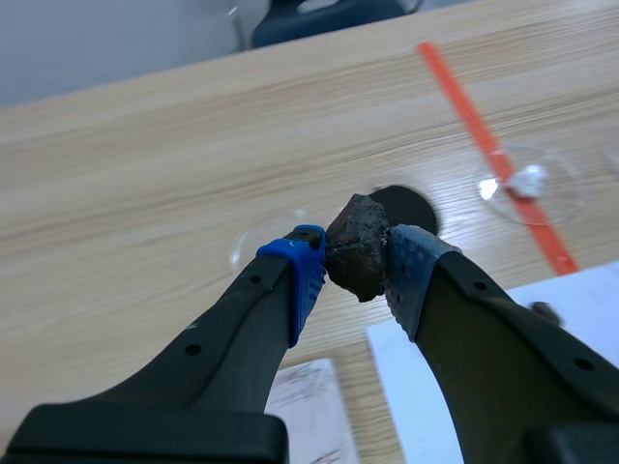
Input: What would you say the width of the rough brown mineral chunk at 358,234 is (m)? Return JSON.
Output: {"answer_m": 0.020}
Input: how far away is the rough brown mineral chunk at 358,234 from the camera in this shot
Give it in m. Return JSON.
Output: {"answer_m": 0.125}
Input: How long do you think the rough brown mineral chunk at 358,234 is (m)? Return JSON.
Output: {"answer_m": 0.034}
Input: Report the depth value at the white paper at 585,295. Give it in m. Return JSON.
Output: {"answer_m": 0.292}
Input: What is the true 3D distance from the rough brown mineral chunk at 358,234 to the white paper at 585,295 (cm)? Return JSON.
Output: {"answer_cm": 26.2}
